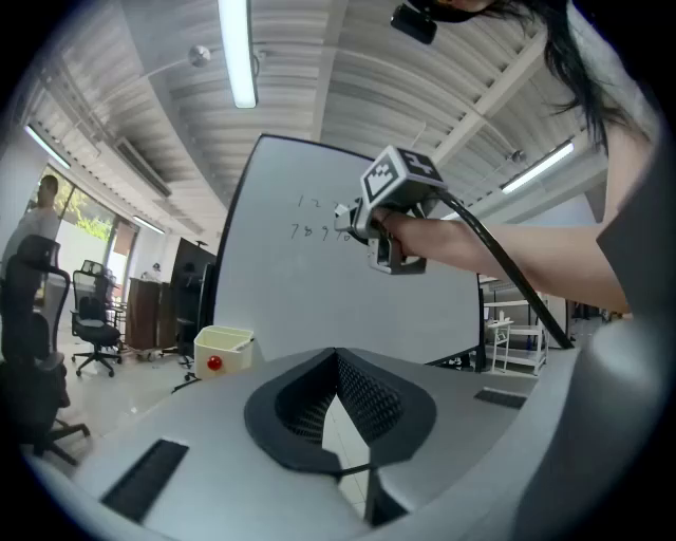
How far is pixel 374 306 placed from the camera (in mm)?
481

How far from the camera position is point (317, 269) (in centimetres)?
45.3

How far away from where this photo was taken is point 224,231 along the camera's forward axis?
0.39 meters

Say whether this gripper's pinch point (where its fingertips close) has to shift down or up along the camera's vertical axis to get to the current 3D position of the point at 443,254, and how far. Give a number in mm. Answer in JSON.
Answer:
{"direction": "up", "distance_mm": 73}

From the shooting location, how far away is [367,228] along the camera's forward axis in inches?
8.76

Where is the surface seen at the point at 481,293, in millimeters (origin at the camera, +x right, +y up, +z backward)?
(790, -130, -692)

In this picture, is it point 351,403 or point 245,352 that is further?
point 245,352

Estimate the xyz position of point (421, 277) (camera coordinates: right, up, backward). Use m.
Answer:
(0.327, -0.030, -0.569)

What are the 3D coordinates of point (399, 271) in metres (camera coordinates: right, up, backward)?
(0.086, -0.002, -0.208)

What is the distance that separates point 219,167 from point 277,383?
3.08 metres

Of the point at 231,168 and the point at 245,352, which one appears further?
the point at 231,168

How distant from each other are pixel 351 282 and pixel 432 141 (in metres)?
2.34

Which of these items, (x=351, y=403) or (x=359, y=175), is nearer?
(x=351, y=403)

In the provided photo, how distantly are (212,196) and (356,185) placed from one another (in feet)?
10.15

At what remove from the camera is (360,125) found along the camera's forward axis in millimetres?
1477

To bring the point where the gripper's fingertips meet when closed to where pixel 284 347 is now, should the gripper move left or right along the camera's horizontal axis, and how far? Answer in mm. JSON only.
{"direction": "left", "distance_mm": 143}

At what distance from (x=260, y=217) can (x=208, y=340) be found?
35.7cm

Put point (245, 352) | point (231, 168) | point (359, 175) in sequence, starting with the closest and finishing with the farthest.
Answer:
point (245, 352) < point (359, 175) < point (231, 168)

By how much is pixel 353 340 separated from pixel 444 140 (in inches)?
100.12

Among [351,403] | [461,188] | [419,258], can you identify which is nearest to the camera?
[351,403]

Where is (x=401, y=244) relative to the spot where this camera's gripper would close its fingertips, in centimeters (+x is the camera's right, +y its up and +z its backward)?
(8.4, 8.9, -10.4)

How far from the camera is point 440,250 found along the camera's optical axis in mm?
178

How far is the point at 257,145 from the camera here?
19.34 inches

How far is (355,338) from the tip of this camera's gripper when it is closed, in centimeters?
36.7

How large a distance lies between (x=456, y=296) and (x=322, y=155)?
0.83 meters

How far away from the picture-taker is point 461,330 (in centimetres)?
58.8

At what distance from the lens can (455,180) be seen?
2.19 meters
